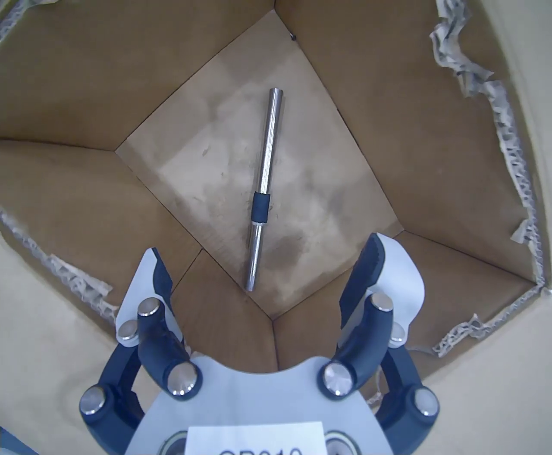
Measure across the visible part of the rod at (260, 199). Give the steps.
Physical size ≈ 23.5 cm
Endpoints: (248, 291), (276, 87)
Apparent size = √((276 - 248)² + (291 - 87)²) = 206 px
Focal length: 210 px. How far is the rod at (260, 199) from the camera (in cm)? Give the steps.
Depth = focal length · physical size / apparent size = 210 · 23.5 / 206 = 24.0 cm
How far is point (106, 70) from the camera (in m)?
0.129
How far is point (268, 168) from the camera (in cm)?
22.6
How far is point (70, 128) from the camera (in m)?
0.147
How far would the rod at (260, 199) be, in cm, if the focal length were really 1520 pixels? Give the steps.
Depth = focal length · physical size / apparent size = 1520 · 23.5 / 206 = 173.4 cm
